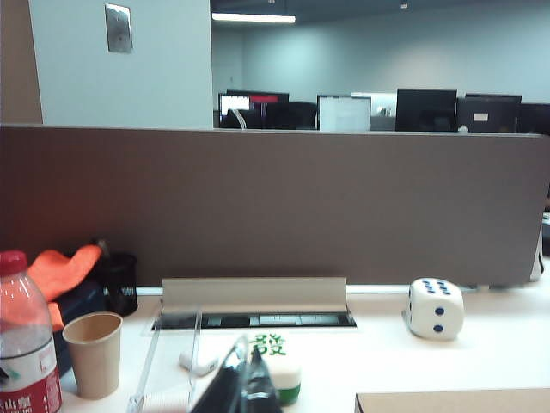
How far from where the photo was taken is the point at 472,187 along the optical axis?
31.18 inches

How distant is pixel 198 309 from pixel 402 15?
522.2 cm

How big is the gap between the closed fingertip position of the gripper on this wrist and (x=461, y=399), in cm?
44.8

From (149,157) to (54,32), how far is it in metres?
1.473

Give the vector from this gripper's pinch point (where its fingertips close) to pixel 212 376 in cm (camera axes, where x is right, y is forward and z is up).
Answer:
(-9.4, 48.4, -21.1)

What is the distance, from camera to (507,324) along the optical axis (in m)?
0.734

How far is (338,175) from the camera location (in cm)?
77.1

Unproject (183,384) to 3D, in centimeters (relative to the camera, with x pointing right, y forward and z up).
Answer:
(-14.2, 56.1, -25.3)

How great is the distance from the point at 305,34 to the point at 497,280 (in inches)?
195.47

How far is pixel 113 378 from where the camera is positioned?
0.539 meters

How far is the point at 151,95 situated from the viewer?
214.3cm

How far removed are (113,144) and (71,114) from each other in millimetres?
1387

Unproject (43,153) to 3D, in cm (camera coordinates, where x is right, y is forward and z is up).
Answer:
(-44.5, 73.1, 10.0)

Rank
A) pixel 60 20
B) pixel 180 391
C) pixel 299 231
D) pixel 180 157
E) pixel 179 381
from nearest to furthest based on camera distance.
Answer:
pixel 180 391, pixel 179 381, pixel 180 157, pixel 299 231, pixel 60 20

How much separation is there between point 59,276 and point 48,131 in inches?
10.64

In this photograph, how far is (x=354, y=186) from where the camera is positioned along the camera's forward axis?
77.9 cm

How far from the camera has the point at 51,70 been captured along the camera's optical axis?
1.792 m

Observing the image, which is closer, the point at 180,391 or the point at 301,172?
the point at 180,391

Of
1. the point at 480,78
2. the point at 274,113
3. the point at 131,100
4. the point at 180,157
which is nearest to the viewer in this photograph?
the point at 180,157

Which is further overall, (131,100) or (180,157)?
(131,100)

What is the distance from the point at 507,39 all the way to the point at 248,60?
3.130m

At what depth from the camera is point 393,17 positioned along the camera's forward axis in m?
5.000

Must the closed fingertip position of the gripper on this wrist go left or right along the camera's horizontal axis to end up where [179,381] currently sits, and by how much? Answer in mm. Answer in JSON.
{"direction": "left", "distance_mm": 140}

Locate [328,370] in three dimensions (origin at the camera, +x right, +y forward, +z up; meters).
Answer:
(0.071, 0.598, -0.248)

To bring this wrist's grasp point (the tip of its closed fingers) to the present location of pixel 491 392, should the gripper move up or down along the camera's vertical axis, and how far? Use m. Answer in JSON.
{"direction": "down", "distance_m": 0.179}

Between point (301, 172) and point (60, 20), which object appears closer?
point (301, 172)

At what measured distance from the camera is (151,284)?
2.666ft
